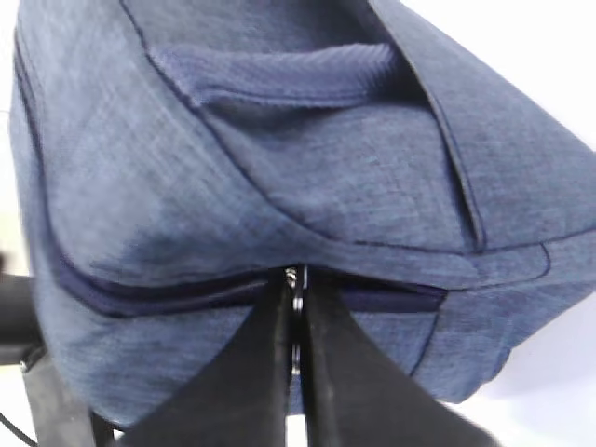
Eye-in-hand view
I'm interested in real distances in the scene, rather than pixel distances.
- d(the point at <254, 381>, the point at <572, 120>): 0.213 meters
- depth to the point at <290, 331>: 0.096 meters
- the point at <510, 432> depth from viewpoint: 0.223 meters
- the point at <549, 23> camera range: 0.235 meters
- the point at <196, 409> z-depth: 0.064 meters
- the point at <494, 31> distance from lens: 0.252 meters
